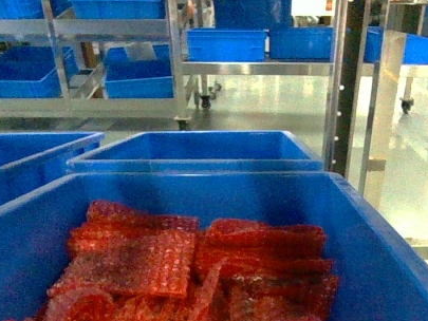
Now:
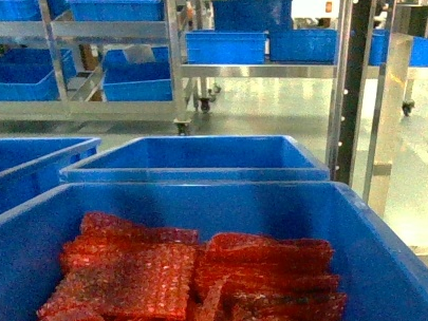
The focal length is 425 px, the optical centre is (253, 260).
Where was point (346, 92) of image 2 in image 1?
[342, 88]
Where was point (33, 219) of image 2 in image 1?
[43, 205]
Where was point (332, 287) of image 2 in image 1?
[325, 270]
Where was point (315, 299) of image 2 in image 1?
[309, 281]
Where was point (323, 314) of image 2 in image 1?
[317, 295]
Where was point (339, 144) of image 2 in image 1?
[335, 138]
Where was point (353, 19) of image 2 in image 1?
[348, 17]
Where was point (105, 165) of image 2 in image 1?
[109, 157]
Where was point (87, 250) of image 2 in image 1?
[93, 236]
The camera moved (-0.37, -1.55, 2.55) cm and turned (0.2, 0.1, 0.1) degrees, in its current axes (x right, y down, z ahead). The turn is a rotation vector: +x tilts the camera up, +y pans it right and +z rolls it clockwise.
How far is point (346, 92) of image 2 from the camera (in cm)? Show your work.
Same point in image 1: (342, 88)
Lens distortion: small
Without the rotation = (342, 88) rotated by (-0.2, -0.1, -0.1) degrees = (341, 90)
Shift in x = 341 − 346 = -5 px, too small to triangulate
Estimated depth ≈ 74.8 cm
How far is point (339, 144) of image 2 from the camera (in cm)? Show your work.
Same point in image 1: (335, 138)
Lens distortion: small
Without the rotation = (335, 138) rotated by (-0.2, -0.1, -0.1) degrees = (334, 140)
Shift in x = 334 − 339 = -5 px, too small to triangulate
Estimated depth ≈ 79.3 cm
